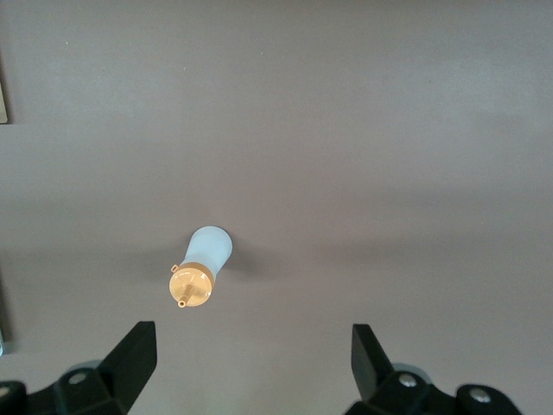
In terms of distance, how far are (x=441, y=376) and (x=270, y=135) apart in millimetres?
557

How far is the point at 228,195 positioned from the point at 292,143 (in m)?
0.134

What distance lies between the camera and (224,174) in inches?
21.32

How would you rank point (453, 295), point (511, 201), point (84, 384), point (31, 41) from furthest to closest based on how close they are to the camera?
point (453, 295) → point (511, 201) → point (31, 41) → point (84, 384)

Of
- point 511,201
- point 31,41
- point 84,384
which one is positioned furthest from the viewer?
point 511,201

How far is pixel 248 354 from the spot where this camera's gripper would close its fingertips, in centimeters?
50.4

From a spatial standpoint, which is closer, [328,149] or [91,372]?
[91,372]

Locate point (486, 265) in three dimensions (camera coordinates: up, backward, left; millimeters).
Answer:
(-100, -585, -368)

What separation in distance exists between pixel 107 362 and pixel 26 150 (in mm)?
557

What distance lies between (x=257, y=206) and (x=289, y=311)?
20.2 cm

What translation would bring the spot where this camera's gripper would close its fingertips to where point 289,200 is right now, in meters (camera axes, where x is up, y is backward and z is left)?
(0.074, -0.389, -0.029)

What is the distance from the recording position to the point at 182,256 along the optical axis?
0.572 metres

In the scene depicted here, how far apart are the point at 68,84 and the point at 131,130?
114mm

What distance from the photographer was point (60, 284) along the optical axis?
581 mm

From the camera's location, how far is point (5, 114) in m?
0.511

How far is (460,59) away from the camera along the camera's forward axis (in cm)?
50.7

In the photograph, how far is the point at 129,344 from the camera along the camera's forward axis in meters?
0.127

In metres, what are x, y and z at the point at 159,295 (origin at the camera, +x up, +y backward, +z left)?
(-0.152, -0.589, 0.211)

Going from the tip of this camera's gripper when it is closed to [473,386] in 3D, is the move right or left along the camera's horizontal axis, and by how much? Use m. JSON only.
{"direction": "right", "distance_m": 0.070}

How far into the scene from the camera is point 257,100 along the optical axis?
516 millimetres

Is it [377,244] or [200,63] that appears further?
[377,244]

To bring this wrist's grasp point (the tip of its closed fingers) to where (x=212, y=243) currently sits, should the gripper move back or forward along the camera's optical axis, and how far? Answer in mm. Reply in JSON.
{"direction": "forward", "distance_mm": 346}

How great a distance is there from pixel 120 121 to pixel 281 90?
256mm

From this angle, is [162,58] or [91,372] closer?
[91,372]

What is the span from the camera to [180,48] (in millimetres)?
498

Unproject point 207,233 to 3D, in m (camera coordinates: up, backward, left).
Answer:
(-0.039, -0.540, 0.114)

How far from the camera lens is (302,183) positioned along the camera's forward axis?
547 millimetres
